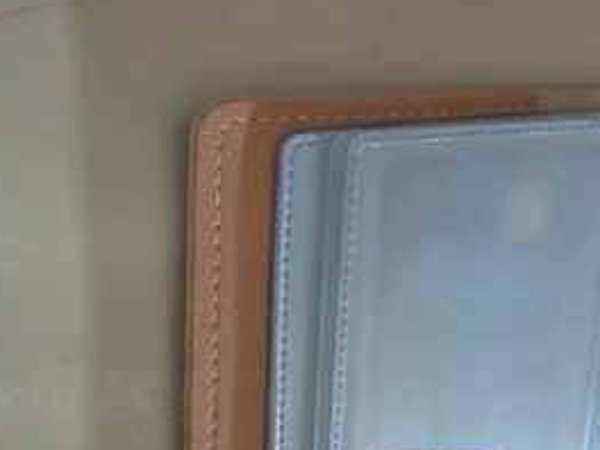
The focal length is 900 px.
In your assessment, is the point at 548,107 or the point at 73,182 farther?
the point at 548,107

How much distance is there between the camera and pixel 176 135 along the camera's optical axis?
0.129 m

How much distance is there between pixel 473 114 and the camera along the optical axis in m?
0.140

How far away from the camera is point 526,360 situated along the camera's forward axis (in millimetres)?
152

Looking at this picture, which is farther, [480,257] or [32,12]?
[480,257]

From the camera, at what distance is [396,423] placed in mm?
145

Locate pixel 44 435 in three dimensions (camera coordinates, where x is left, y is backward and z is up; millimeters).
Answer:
(36, -136, -30)

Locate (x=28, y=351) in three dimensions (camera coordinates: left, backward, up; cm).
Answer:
(3.7, -13.1, -1.7)

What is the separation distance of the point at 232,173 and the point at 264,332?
0.081 ft

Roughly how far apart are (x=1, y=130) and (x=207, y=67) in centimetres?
2.8

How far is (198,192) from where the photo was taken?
0.130 metres

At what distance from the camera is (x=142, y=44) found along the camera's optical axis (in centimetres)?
12.3

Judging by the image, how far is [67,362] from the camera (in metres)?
0.133

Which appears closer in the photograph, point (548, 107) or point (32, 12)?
point (32, 12)

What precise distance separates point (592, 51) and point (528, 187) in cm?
3.0

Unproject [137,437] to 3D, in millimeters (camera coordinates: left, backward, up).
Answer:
(24, -141, -32)

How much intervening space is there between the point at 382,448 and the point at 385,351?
0.017 metres

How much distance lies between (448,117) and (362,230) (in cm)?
2.3

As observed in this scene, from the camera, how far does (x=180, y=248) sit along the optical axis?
135 mm

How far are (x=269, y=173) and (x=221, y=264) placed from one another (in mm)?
16

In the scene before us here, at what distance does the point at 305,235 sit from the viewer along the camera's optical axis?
13.2 cm
